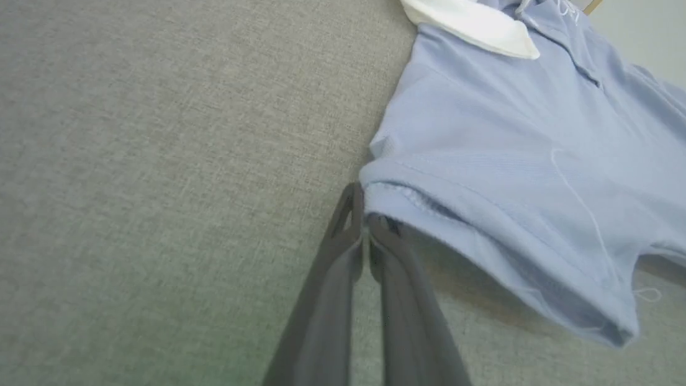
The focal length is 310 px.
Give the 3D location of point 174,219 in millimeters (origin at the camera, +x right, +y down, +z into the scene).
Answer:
(-63, 10, 115)

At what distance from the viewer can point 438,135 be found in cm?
15.7

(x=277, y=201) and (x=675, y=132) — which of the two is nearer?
(x=277, y=201)

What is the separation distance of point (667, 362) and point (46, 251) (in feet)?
0.919

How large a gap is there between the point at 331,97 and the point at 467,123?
7.9cm

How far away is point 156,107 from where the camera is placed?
13.4 cm

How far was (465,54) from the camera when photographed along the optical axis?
0.199m

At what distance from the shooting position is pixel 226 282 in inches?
4.39

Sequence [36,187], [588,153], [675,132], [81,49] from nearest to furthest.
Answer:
[36,187]
[81,49]
[588,153]
[675,132]

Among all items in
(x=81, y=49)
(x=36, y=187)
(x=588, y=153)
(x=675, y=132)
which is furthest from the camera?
(x=675, y=132)

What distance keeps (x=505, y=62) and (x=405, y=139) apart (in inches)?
5.18

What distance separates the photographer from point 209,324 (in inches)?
4.15

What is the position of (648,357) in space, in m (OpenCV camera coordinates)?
(0.155, 0.085, 0.145)

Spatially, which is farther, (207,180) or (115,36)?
(115,36)

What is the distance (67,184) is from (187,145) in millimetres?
43

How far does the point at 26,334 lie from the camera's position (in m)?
0.092

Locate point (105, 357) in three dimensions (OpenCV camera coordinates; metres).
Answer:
(-0.073, 0.051, 0.095)

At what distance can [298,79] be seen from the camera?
6.37 inches

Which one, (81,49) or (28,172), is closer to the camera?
(28,172)

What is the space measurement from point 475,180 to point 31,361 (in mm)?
170

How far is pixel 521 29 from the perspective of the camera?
215 mm

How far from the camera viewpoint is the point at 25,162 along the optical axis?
0.363 ft

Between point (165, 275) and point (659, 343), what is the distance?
0.238m
